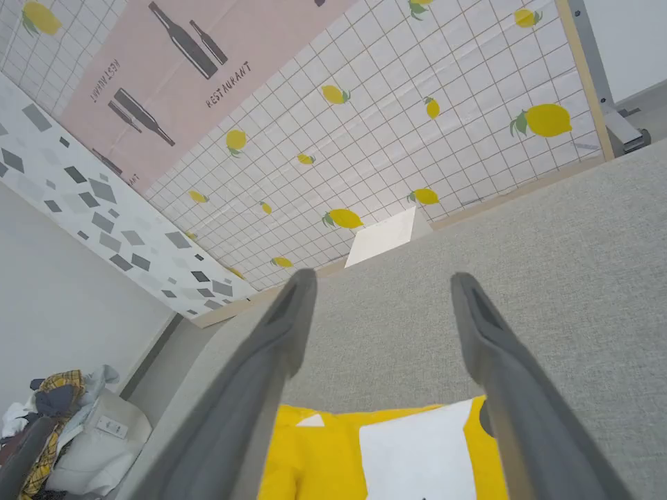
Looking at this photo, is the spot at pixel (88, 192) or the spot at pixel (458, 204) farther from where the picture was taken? the spot at pixel (88, 192)
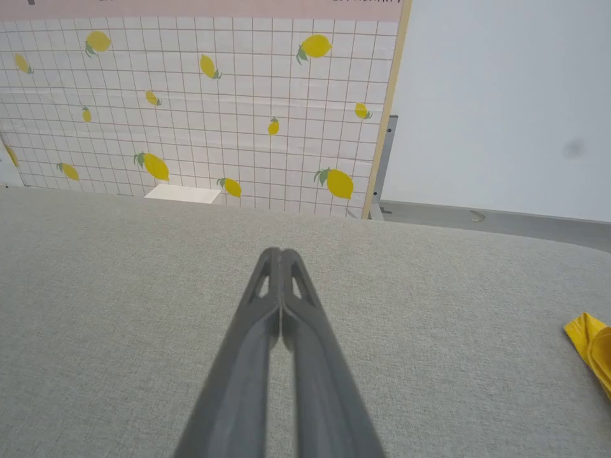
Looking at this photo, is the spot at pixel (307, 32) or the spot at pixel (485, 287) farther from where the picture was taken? the spot at pixel (307, 32)
